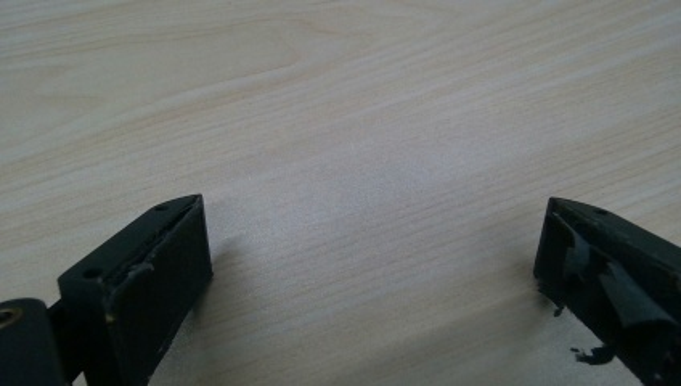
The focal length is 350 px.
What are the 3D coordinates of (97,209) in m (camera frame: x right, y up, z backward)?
(-0.076, -0.005, -0.109)

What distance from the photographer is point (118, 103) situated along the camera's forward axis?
12.7 centimetres

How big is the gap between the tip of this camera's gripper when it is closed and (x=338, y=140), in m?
0.03

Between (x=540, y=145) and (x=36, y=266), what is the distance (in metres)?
0.16

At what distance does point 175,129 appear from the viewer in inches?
4.79

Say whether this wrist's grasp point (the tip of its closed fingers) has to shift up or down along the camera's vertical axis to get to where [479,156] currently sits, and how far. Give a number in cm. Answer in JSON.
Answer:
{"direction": "up", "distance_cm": 1.9}

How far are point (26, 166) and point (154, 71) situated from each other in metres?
0.05

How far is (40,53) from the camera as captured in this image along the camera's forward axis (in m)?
0.14

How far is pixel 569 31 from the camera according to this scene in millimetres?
141

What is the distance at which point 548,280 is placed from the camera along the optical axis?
8.6 centimetres

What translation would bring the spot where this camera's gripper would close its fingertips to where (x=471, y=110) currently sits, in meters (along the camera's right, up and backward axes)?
(0.037, 0.037, -0.010)

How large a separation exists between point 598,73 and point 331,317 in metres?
0.13

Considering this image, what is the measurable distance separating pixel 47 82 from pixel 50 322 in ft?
0.39

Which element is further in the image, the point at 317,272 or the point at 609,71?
the point at 609,71

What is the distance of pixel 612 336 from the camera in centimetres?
6.7

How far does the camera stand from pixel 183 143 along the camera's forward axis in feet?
0.39

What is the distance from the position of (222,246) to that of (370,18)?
0.358 feet

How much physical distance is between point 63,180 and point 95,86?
41 millimetres

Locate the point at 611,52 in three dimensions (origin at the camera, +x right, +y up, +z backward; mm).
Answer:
(106, 55, -135)

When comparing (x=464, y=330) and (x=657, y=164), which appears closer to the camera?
(x=464, y=330)

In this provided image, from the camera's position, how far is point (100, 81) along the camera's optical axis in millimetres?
132

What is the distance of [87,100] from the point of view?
128 millimetres

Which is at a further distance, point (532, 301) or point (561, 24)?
point (561, 24)

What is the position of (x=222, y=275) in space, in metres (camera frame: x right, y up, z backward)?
(-0.034, -0.023, -0.099)

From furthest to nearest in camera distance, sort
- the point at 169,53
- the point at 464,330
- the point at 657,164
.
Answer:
1. the point at 169,53
2. the point at 657,164
3. the point at 464,330

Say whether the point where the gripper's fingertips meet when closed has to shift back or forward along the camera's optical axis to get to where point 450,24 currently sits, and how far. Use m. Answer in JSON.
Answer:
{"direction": "forward", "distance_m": 0.030}

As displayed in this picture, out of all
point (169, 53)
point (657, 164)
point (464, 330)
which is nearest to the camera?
point (464, 330)
